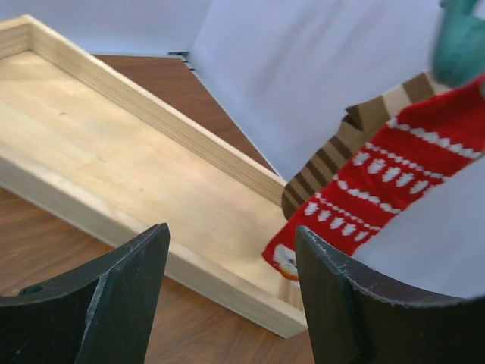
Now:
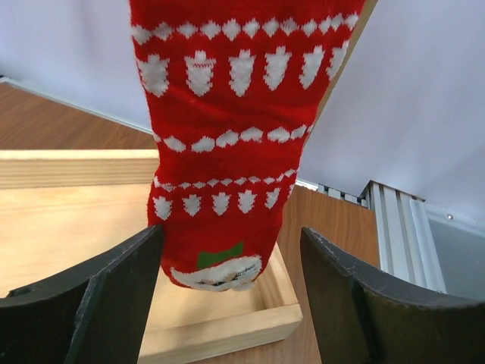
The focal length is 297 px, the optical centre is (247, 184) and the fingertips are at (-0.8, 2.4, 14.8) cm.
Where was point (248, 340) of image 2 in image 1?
[267, 316]
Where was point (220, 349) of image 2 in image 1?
[248, 311]
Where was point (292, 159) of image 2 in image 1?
[383, 221]
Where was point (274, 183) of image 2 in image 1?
[367, 228]
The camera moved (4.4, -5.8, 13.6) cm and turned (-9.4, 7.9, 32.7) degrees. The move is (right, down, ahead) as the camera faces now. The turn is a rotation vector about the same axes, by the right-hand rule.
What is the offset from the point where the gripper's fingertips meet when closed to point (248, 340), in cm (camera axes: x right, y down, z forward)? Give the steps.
In image 1: (267, 316)
Lens distortion: small
Corrected for the turn = (267, 316) rotated by (9.4, -7.9, -32.7) degrees = (279, 244)
Disparity in y = 244 - 340 = -96 px
Pixels from centre = 244 - 184 = 60 px
Depth = (focal length × move down - pixels from centre × move ahead) / disparity = (297 × (-5.8) - 60 × 13.6) / (-96) = (-1722.6 - 816) / (-96) = -2538.6 / (-96) = 26.4 cm
Right of the camera = (x - centre x) × depth / focal length = (248 - 247) × 26.4 / 297 = 0.1 cm
Down from the camera = (y - centre y) × depth / focal length = (340 - 184) × 26.4 / 297 = 13.9 cm
From the fingertips = (right, down, depth) - fingertips = (0.1, 13.9, 26.4) - (-0.8, 2.4, 14.8) = (0.9, 11.5, 11.6) cm
If I closed now, would that point be between the fingertips? no
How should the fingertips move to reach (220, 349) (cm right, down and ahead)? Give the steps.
In image 1: (248, 311)
Lens distortion: small
Corrected for the turn = (248, 311) rotated by (9.4, -7.9, -32.7) degrees = (262, 250)
Disparity in y = 250 - 349 = -99 px
Pixels from centre = 250 - 184 = 66 px
Depth = (focal length × move down - pixels from centre × move ahead) / disparity = (297 × (-5.8) - 66 × 13.6) / (-99) = (-1722.6 - 897.6) / (-99) = -2620.2 / (-99) = 26.5 cm
Right of the camera ≈ -2.4 cm
Down from the camera ≈ 15.0 cm
From the fingertips = (right, down, depth) - fingertips = (-2.4, 15.0, 26.5) - (-0.8, 2.4, 14.8) = (-1.6, 12.6, 11.7) cm
If I closed now, would that point be between the fingertips? no
